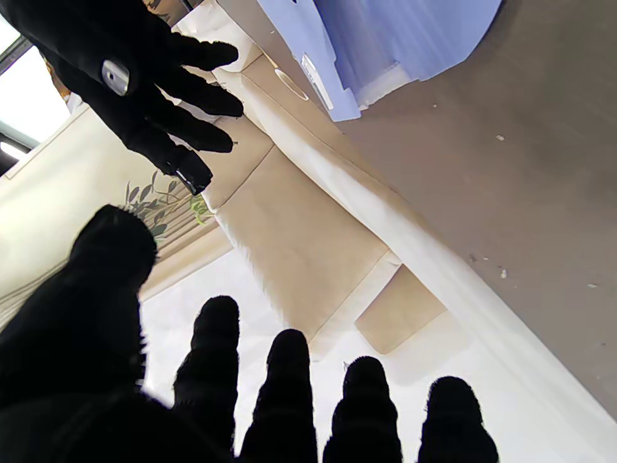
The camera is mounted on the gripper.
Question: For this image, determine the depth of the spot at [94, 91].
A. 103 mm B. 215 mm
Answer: B

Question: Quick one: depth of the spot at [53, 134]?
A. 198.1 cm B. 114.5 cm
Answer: B

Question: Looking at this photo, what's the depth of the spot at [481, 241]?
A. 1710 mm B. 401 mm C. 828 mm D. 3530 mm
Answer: B

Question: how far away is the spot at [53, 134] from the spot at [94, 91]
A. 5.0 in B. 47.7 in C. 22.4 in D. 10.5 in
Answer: B

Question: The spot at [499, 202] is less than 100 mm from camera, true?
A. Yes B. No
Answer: B

